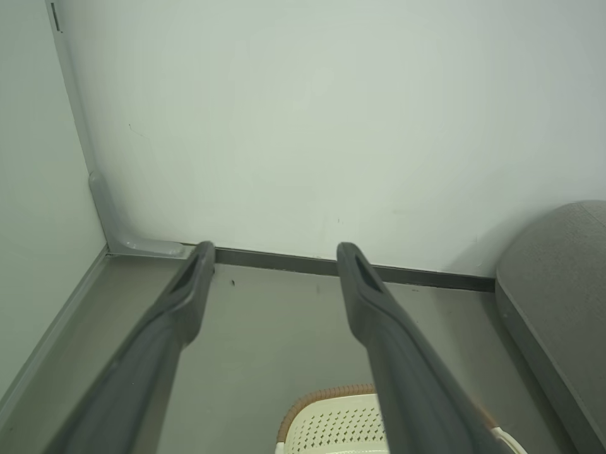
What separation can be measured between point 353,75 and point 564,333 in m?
0.570

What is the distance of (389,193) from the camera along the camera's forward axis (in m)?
0.637

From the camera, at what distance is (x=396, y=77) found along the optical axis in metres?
0.506

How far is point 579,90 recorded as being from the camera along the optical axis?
1.702 ft

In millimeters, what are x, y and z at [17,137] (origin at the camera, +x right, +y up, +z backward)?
(-384, 123, -374)

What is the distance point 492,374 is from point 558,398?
4.38 inches

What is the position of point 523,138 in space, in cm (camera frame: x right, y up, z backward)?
(39.1, 15.7, -56.9)

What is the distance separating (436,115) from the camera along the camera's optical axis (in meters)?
0.543

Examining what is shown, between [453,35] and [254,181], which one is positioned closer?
[453,35]

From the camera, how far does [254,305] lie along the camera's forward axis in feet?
2.169

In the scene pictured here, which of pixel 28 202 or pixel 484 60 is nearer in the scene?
pixel 28 202

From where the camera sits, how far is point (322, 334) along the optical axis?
0.637m

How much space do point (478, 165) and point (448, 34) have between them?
242mm

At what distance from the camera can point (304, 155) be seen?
0.582 meters

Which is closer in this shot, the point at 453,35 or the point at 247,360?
the point at 453,35

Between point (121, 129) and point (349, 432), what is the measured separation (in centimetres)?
63.5

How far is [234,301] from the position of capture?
65.9cm

